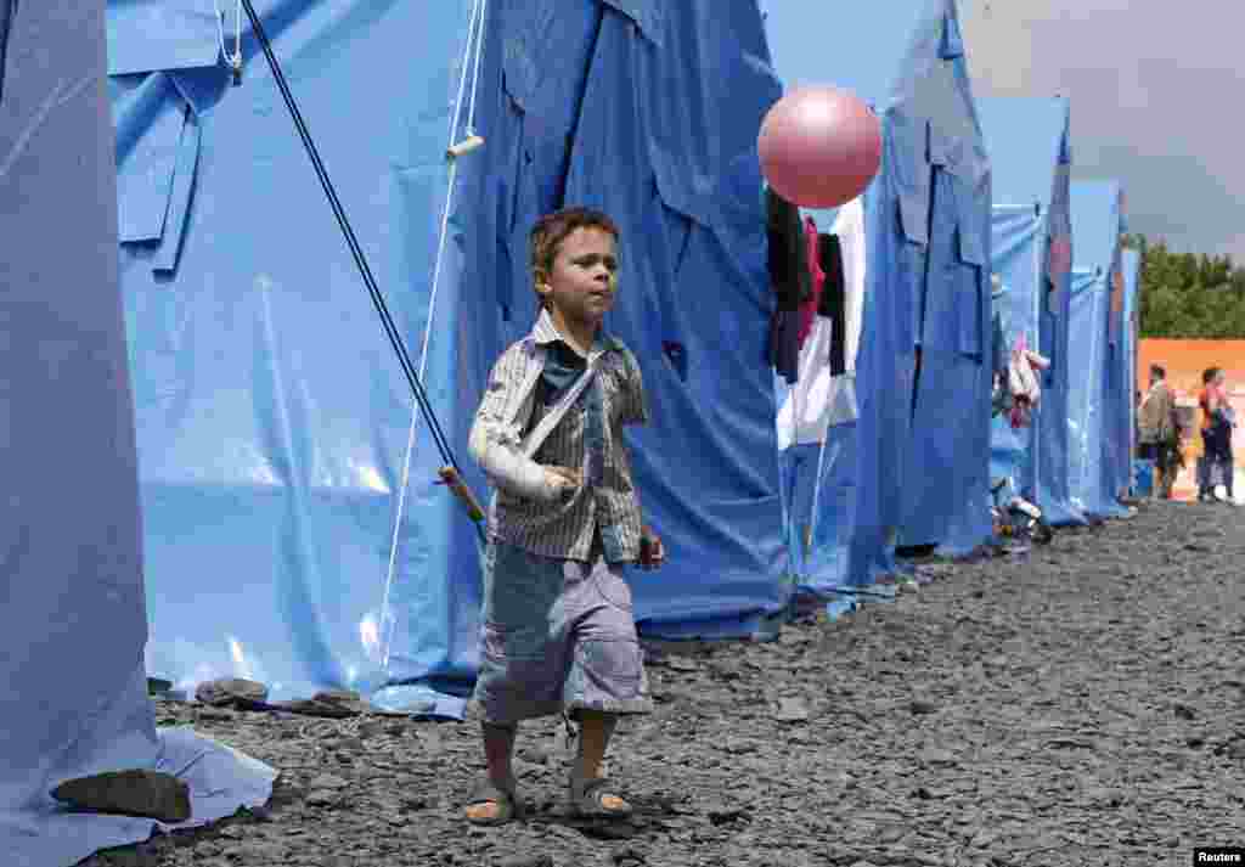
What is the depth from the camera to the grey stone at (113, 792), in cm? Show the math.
Edge pixels: (52, 791), (191, 807)
Real span parallel to the image plane: about 28.6 cm
Apparent span = sqrt((191 - 52)^2 + (807 - 791)^2) = 140 px
Focal length: about 3530 px
Distance from the camera = focal length * real span / apparent span = 3530 * 28.6 / 140 = 721.1 cm
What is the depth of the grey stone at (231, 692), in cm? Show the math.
Edge pixels: (195, 690), (267, 694)
Real span parallel to the image plane: about 21.3 cm
Apparent span = sqrt((267 - 195)^2 + (694 - 690)^2) = 72 px
Distance from the camera = focal length * real span / apparent span = 3530 * 21.3 / 72 = 1044.3 cm
